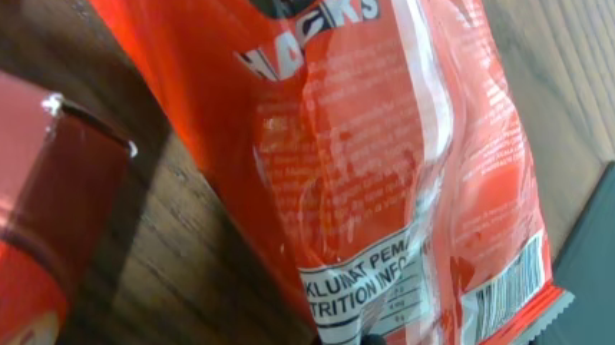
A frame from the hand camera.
The distance from the camera to the point at column 135, row 319 is 100 millimeters.
The distance from the camera to the point at column 597, row 297 is 189 millimeters.
The distance from the camera to the point at column 549, row 186 is 173 millimeters.
The distance from the camera to the point at column 101, row 37 is 97 millimeters.
The distance from the camera to the point at column 33, row 79 is 91 millimeters.
